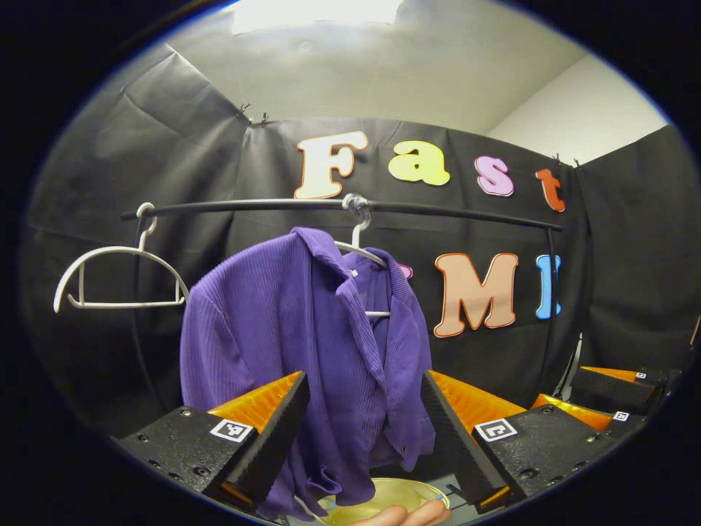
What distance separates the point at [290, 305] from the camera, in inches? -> 8.2 in, roughly.
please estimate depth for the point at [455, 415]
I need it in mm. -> 77 mm, roughly.
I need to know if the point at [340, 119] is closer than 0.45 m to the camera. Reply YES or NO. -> NO
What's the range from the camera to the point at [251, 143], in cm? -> 77.3 cm, roughly.
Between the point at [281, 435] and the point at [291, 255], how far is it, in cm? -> roughly 17.2 cm
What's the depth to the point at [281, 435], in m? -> Approximately 0.078 m.
